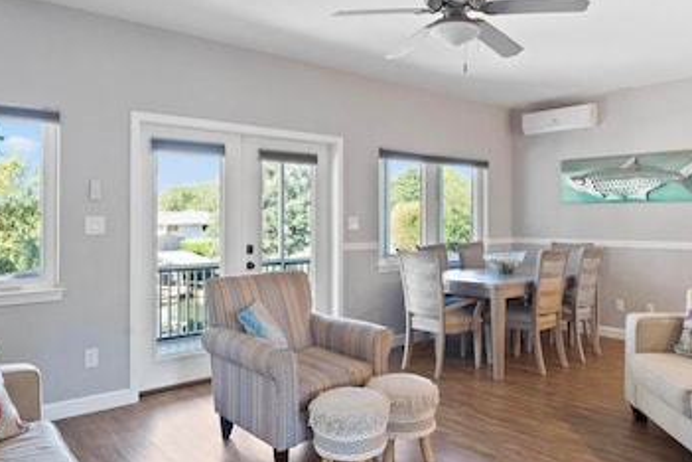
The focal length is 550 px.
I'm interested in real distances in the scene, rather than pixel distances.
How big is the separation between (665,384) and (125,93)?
3.65 meters

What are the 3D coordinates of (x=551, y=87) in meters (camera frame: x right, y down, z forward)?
(2.12, -1.48, 5.60)

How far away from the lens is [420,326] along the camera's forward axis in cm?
460

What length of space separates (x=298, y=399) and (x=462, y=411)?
1.39 metres

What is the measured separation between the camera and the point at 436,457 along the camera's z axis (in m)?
2.94

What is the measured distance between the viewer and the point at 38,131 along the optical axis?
11.3ft

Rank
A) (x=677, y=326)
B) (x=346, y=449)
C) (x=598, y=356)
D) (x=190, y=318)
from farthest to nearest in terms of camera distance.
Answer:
(x=598, y=356) > (x=190, y=318) > (x=677, y=326) > (x=346, y=449)

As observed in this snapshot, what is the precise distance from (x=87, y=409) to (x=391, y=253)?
2964 millimetres

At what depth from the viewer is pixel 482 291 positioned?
177 inches

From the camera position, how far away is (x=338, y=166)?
4878 mm

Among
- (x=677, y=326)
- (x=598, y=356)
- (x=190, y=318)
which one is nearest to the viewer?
(x=677, y=326)

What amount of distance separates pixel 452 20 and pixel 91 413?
10.5ft

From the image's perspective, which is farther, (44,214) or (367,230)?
(367,230)

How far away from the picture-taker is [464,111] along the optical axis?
611 centimetres

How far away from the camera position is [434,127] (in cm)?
577

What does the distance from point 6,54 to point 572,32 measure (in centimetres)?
372

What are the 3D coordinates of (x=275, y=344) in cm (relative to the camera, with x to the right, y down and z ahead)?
(-35, 56, 277)

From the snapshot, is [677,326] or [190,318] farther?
[190,318]

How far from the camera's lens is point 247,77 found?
14.0 ft

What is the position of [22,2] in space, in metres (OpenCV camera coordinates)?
(-1.94, -1.37, 3.27)

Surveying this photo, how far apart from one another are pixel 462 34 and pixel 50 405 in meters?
3.25

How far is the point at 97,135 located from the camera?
11.7ft

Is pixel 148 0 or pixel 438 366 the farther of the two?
pixel 438 366
